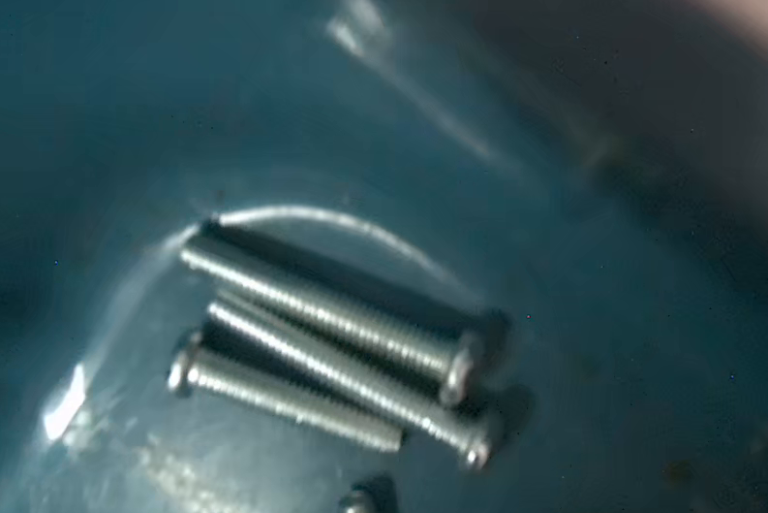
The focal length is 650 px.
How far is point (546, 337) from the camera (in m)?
0.086
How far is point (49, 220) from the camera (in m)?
0.081
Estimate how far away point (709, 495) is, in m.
0.084
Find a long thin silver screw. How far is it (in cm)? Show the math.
Pixel: (448, 360)
Edge pixels: (225, 242), (472, 375)
Apparent span = √((472 − 225)² + (375 − 242)²) = 281 px
True span ≈ 3.7 cm
Distance = focal length × true span ÷ apparent span = 650 × 3.7 ÷ 281 = 8.6 cm
